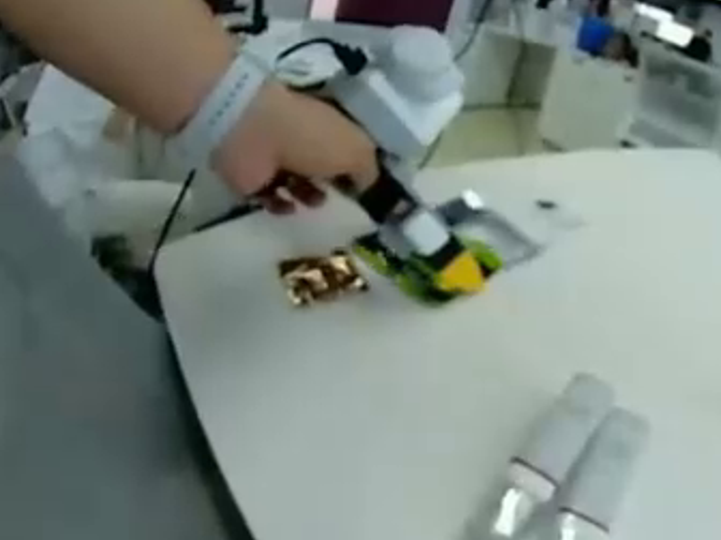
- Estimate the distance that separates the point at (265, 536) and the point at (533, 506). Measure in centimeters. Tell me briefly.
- 13.8 cm or so.
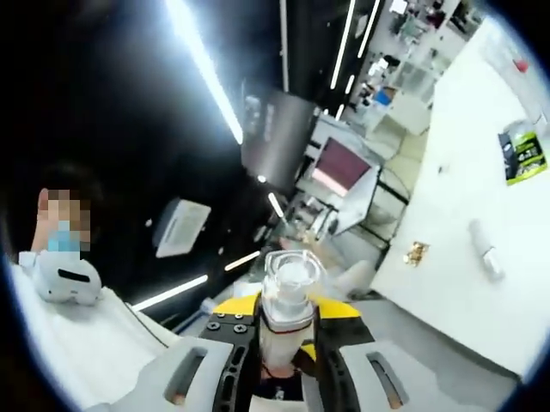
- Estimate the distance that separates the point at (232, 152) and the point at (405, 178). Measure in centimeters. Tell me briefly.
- 281.2 cm or so.
